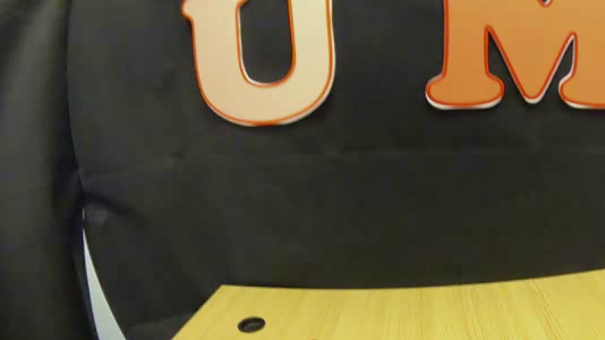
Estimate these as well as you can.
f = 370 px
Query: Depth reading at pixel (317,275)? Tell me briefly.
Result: 71.3 centimeters, roughly.
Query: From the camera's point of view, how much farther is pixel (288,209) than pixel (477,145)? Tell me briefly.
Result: It's 14.5 centimeters farther away.
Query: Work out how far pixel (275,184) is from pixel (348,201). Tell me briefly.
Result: Close to 14.1 centimeters.
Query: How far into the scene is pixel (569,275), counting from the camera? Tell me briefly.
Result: Roughly 53.4 centimeters.
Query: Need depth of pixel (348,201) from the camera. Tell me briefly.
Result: The depth is 64.6 centimeters.
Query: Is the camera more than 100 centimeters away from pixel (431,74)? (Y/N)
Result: N
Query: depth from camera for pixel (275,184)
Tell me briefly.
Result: The depth is 68.1 centimeters.
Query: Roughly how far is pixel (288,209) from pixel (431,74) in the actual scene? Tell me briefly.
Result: 37.7 centimeters
